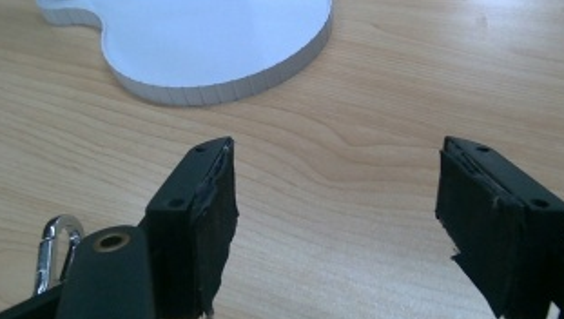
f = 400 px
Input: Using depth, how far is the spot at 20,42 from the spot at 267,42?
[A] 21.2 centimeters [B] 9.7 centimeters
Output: A
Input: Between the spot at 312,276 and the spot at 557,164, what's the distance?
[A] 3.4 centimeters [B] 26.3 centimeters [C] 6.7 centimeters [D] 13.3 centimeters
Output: D
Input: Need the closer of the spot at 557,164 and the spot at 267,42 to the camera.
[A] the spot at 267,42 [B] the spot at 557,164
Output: B
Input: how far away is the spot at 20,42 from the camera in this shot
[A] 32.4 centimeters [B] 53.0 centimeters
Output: A
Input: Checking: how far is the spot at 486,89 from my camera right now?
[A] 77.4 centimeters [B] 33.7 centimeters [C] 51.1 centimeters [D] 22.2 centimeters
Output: D
